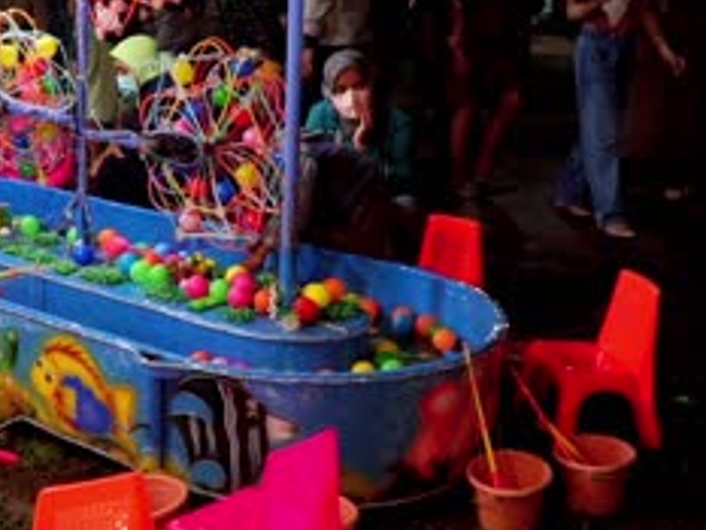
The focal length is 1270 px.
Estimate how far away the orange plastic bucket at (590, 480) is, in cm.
415.6
